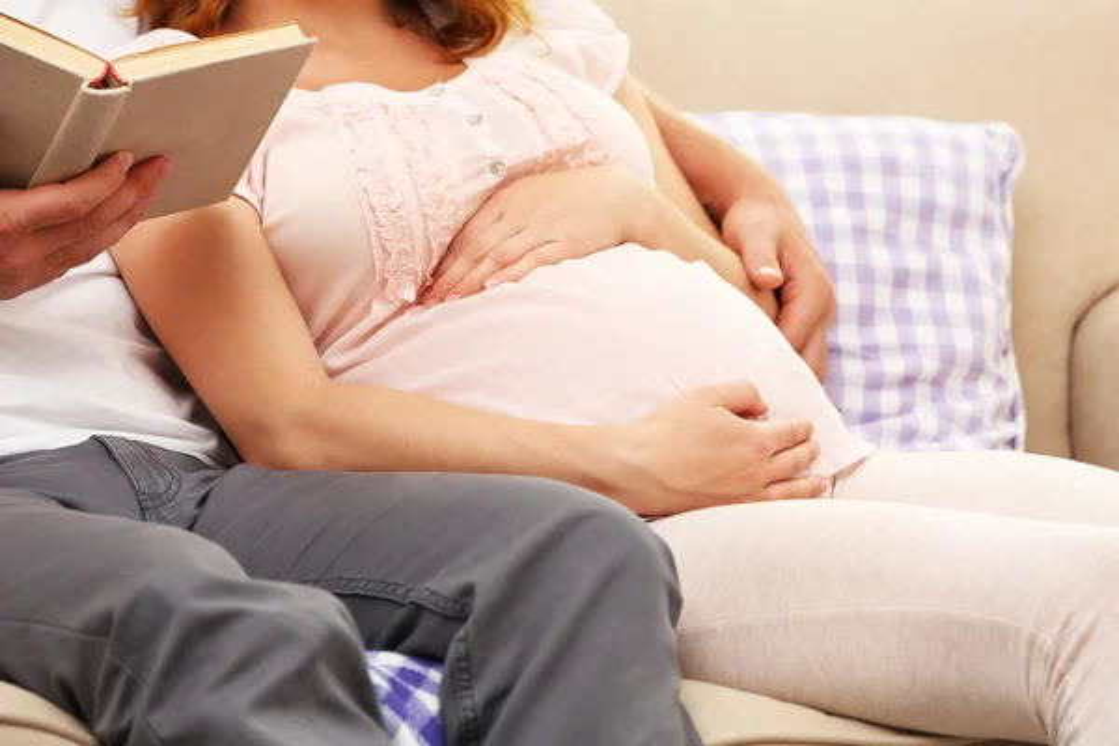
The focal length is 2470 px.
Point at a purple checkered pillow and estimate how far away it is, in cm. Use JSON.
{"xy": [907, 269], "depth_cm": 246.4}
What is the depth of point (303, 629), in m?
1.616
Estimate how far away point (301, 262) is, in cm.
205.2
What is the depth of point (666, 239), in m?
2.186
